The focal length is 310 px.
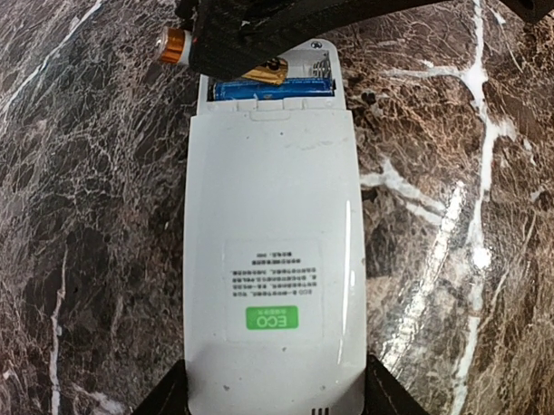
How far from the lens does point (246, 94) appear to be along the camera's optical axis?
0.339 feet

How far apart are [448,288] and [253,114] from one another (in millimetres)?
91

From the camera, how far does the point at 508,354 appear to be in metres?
0.090

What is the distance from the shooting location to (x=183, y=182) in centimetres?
11.4

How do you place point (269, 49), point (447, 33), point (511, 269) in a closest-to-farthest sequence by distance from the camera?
1. point (269, 49)
2. point (511, 269)
3. point (447, 33)

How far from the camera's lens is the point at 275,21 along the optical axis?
7.3cm

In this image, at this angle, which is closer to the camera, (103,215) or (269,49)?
(269,49)

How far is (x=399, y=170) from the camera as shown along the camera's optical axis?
0.108 metres

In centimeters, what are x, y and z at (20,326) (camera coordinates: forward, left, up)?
(10.9, 12.6, -5.9)

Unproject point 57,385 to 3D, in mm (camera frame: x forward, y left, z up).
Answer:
(102, 101, -82)

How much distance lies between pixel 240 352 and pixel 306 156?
6.1 cm

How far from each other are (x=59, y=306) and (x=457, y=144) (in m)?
0.181

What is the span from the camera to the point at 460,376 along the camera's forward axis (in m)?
0.091

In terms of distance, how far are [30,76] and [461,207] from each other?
9.46 inches

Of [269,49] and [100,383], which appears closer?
[269,49]

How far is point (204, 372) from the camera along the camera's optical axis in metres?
0.081

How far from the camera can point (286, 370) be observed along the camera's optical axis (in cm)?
8.1

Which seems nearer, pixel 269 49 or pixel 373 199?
pixel 269 49

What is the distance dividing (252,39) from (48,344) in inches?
5.88

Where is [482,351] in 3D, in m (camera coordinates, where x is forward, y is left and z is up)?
(0.092, -0.079, -0.054)

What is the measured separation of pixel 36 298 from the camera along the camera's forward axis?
111mm

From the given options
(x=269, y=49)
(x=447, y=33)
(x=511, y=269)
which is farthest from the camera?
(x=447, y=33)

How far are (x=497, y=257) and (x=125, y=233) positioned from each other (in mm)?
146
